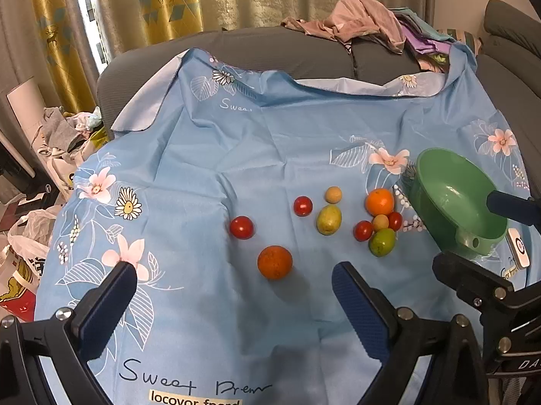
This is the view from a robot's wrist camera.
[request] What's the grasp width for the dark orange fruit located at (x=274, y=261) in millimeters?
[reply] About 41 millimeters.
